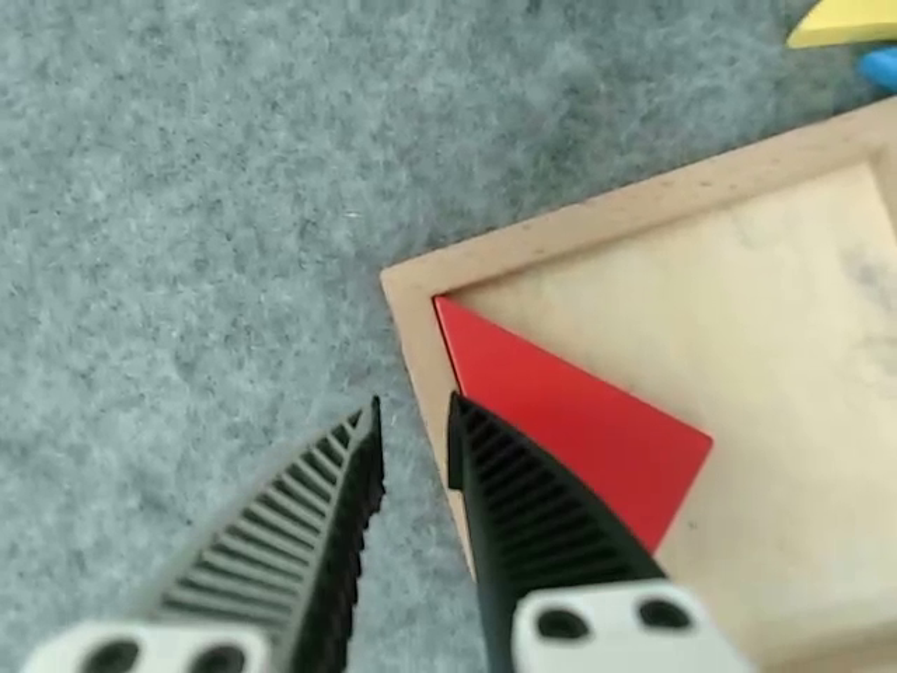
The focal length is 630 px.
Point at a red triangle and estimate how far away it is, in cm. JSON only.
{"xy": [576, 421], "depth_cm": 14.0}
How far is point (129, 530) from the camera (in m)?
0.164
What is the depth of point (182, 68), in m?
0.168
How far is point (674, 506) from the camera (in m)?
0.137
